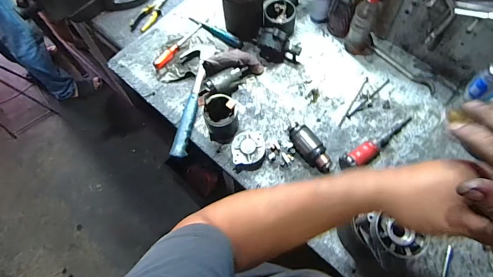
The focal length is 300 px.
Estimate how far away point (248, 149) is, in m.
0.702
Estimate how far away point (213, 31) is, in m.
0.881
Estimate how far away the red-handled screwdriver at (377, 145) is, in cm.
71.8
